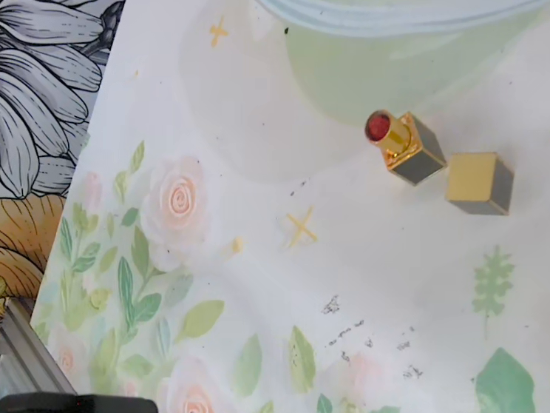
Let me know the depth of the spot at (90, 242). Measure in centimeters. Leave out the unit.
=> 53.7
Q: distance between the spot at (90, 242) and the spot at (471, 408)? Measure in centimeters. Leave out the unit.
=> 41.6
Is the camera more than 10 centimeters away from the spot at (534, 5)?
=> Yes.
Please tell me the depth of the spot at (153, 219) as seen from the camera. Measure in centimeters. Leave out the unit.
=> 47.7
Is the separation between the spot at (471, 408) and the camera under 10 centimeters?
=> No.
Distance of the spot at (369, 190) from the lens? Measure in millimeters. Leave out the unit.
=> 333
